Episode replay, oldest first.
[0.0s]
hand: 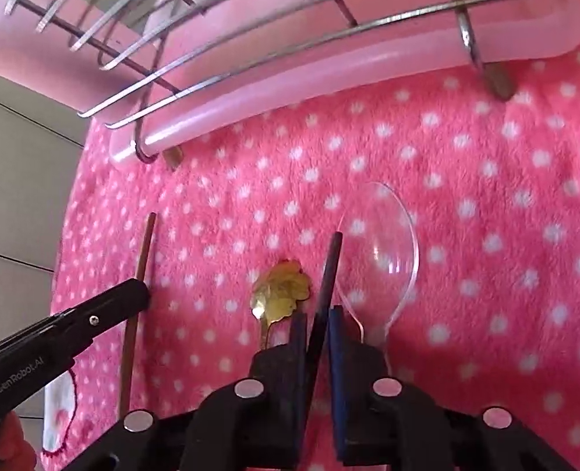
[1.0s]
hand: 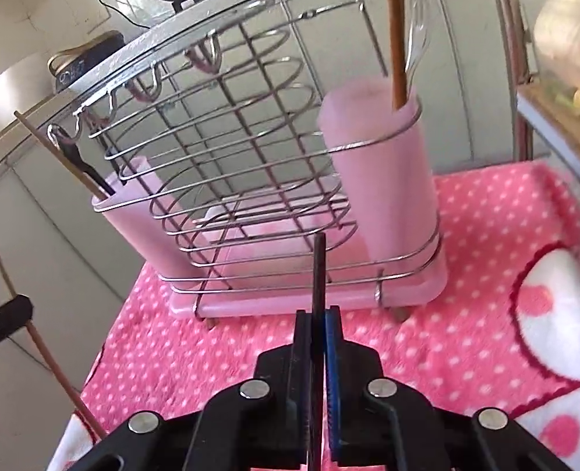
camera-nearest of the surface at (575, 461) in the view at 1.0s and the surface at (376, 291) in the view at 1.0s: the surface at (575, 461) in the view at 1.0s
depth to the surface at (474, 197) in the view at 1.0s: 0.32 m
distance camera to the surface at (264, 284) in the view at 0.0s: 0.15 m
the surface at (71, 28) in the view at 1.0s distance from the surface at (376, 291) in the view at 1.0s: 1.90 m
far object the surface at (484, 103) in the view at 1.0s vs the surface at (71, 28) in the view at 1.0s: the surface at (71, 28) in the view at 1.0s
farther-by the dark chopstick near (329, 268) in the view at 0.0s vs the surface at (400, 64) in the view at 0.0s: 0.02 m
